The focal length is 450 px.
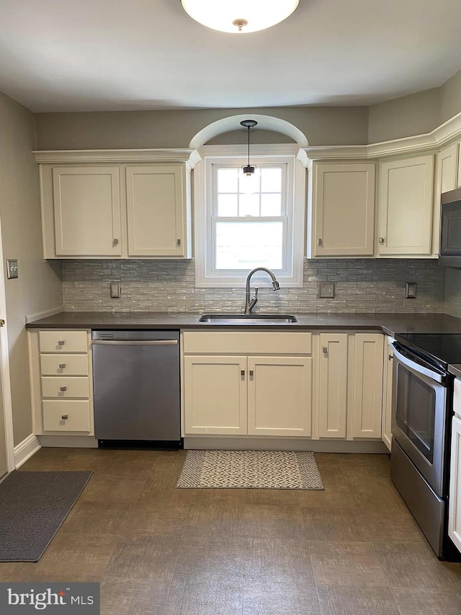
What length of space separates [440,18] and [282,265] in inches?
77.2

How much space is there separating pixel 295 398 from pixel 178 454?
2.93 ft

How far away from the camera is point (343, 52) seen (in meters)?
2.36

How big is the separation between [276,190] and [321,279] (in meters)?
0.80

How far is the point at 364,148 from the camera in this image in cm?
312

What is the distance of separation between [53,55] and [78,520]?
2447 millimetres

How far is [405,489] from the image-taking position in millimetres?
2410

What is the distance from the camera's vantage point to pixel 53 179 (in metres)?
3.29

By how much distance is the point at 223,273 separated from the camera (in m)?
3.67

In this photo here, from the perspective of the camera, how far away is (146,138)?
10.8 feet

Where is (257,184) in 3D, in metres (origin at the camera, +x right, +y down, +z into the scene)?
(0.22, -1.00, 3.63)

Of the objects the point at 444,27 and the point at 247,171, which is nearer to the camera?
the point at 444,27

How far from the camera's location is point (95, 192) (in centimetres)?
329

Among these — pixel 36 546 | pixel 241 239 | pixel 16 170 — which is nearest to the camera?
pixel 36 546

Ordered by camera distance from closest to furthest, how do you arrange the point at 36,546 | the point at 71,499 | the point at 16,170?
1. the point at 36,546
2. the point at 71,499
3. the point at 16,170

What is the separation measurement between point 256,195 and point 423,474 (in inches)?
93.6

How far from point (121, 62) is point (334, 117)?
1535 mm

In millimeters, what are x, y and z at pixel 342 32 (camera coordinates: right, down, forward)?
(538, -1318, 2156)

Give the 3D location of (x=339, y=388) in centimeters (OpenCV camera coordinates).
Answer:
(73, 54, 301)

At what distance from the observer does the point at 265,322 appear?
323cm

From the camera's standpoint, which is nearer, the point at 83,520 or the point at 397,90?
the point at 83,520

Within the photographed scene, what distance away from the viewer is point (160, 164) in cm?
325
